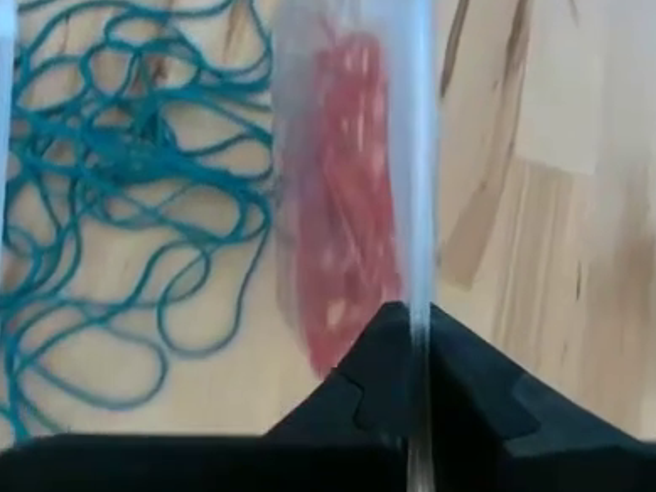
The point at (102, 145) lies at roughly 245 mm from the camera.
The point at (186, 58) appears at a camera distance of 265 mm.
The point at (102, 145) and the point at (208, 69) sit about 62 mm from each other.
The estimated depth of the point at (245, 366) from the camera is 236 mm.
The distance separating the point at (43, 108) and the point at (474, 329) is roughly 222 mm.
